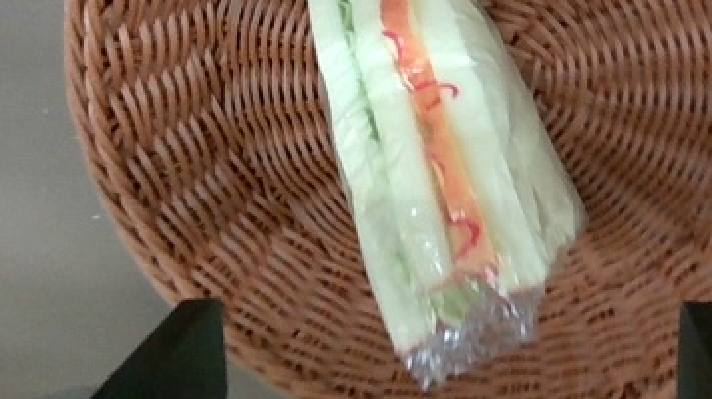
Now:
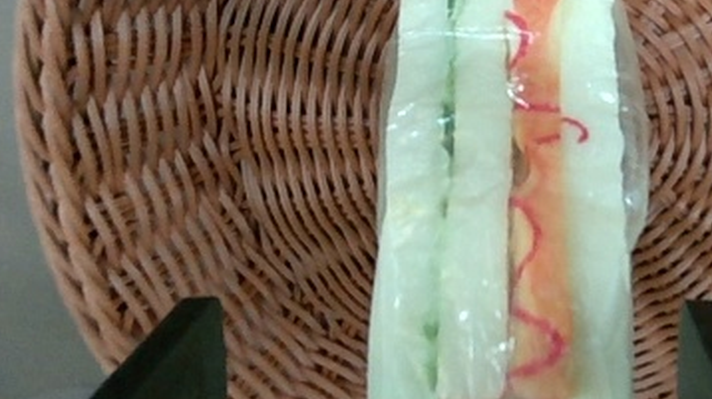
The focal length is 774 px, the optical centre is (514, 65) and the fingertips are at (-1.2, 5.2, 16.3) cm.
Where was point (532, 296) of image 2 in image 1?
[451, 208]
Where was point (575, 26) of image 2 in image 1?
[428, 20]
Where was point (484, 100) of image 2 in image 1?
[387, 96]
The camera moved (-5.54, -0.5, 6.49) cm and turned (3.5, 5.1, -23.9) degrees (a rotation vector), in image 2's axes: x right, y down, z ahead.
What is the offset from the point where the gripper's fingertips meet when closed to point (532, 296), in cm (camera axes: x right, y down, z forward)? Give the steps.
Same point in image 1: (451, 208)
Lens distortion: small
With the camera's turn undone = (451, 208) rotated by (-3.5, -5.1, 23.9) degrees = (318, 205)
Disparity in x = 318 - 532 = -214 px
Pixels from centre = 318 - 514 = -196 px
Depth = (focal length · move right - pixels from centre · move ahead) / disparity = (774 · (-5.54) - (-196) · 6.49) / (-214) = (-4287.96 - (-1272.04)) / (-214) = -3015.92 / (-214) = 14.1 cm
Right of the camera = (x - centre x) · depth / focal length = (532 - 514) · 14.1 / 774 = 0.3 cm
Down from the camera = (y - centre y) · depth / focal length = (296 - 65) · 14.1 / 774 = 4.2 cm
Offset = (right, down, depth) - fingertips = (0.3, 4.2, 14.1) - (-1.2, 5.2, 16.3) = (1.5, -1.0, -2.2) cm
Between the fingers? maybe
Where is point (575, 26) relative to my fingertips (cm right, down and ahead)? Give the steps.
Same point in image 1: (428, 20)
Lens distortion: small
With the camera's turn undone = (428, 20) rotated by (-3.5, -5.1, 23.9) degrees = (376, 20)
Disparity in x = 376 - 575 = -199 px
Pixels from centre = 376 - 514 = -138 px
Depth = (focal length · move right - pixels from centre · move ahead) / disparity = (774 · (-5.54) - (-138) · 6.49) / (-199) = (-4287.96 - (-895.62)) / (-199) = -3392.34 / (-199) = 17.0 cm
Right of the camera = (x - centre x) · depth / focal length = (575 - 514) · 17.0 / 774 = 1.3 cm
Down from the camera = (y - centre y) · depth / focal length = (26 - 65) · 17.0 / 774 = -0.9 cm
Offset = (right, down, depth) - fingertips = (1.3, -0.9, 17.0) - (-1.2, 5.2, 16.3) = (2.5, -6.1, 0.7) cm
Between the fingers? no
